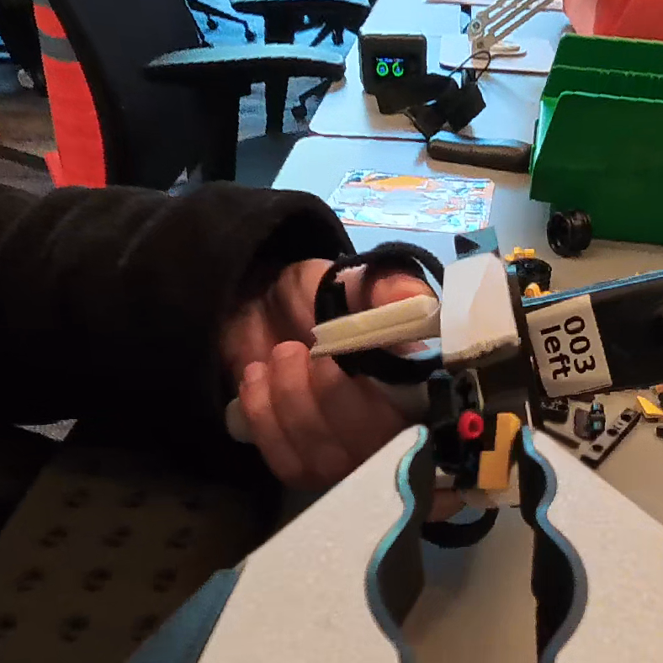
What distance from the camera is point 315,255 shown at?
0.323 meters

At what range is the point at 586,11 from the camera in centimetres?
108.3

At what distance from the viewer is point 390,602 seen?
9.1 centimetres

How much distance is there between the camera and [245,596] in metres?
0.088

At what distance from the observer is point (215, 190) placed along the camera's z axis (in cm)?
30.6

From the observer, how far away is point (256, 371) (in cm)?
26.4

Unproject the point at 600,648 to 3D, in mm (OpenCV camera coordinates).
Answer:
(32, 37, 70)

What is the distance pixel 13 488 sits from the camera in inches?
13.25

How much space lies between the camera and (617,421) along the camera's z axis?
1.081 feet

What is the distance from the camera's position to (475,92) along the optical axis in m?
0.755

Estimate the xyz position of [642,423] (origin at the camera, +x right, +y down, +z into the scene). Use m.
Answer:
(0.167, 0.048, 0.339)
